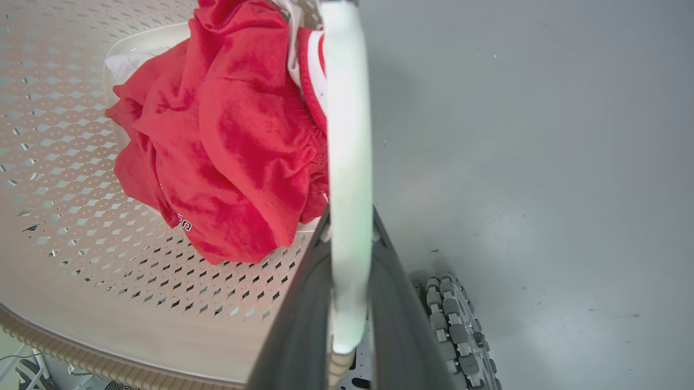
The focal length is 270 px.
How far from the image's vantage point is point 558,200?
251mm

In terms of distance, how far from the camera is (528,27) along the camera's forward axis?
222 mm

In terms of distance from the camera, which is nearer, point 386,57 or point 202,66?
point 202,66

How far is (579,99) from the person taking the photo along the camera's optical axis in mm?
233

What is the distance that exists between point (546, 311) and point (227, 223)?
1.153 ft

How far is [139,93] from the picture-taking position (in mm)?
243

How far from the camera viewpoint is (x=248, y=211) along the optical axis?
0.744 ft

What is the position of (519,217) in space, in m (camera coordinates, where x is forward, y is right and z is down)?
(0.258, 0.171, 0.026)

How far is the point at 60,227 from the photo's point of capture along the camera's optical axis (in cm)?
23.7

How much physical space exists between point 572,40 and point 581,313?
0.284m

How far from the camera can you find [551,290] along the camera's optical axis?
11.11 inches

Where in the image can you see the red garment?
[228, 147]

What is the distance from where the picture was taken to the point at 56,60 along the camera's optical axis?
0.232 metres

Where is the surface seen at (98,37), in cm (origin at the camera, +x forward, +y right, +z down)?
(24.9, -23.9, -15.0)

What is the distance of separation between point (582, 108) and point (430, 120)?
0.136 meters

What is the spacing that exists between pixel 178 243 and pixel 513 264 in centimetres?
34.9

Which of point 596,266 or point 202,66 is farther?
point 596,266
